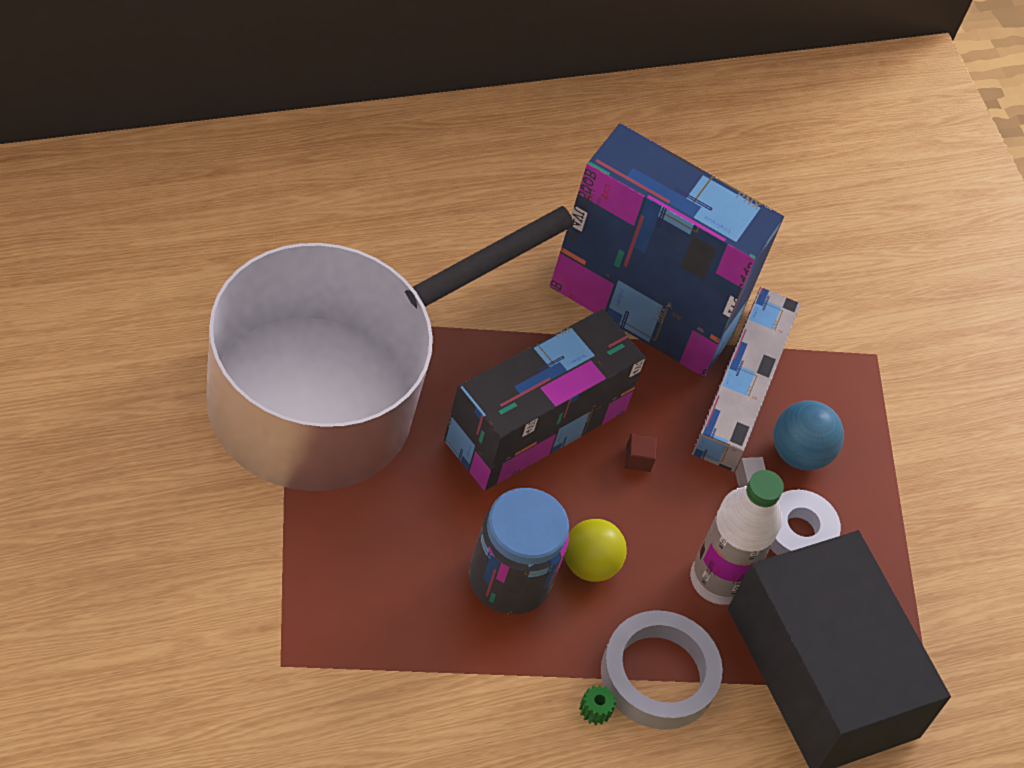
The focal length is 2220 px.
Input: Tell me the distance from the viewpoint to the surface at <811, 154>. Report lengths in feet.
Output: 7.8 ft
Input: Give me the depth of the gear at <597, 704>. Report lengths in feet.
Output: 6.4 ft
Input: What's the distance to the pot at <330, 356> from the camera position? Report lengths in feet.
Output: 6.9 ft
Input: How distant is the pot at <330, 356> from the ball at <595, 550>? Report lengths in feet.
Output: 1.1 ft
